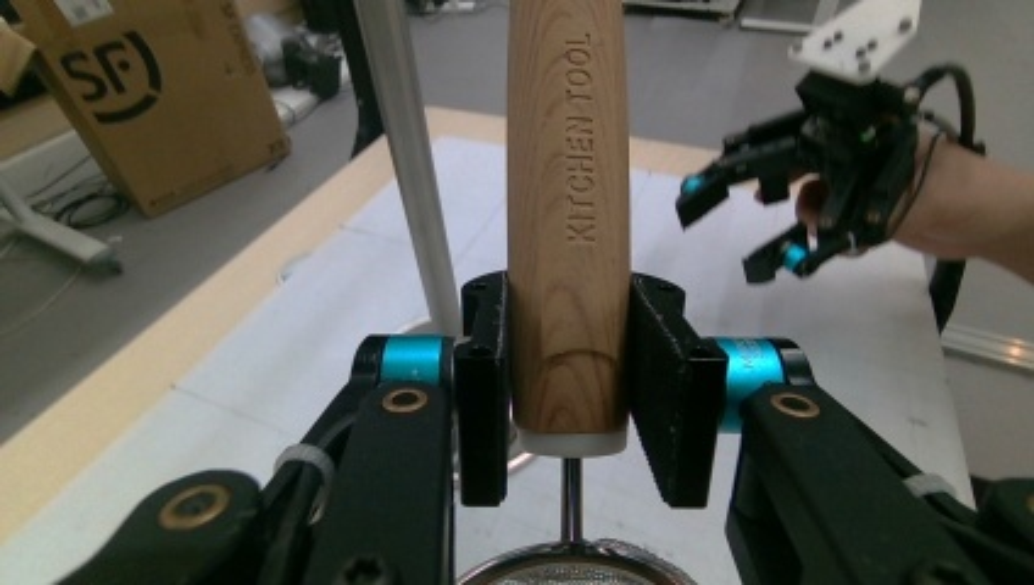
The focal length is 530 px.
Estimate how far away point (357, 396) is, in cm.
7.9
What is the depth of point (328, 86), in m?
2.175
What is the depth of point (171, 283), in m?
1.369
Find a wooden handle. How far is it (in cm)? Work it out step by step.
Location: (569, 91)
Endpoints: (510, 229), (627, 229)
Size in pixels = 627 − 510 = 117 px
Physical size ≈ 2.2 cm
Depth = focal length × physical size / size in pixels = 530 × 2.2 / 117 = 10.0 cm
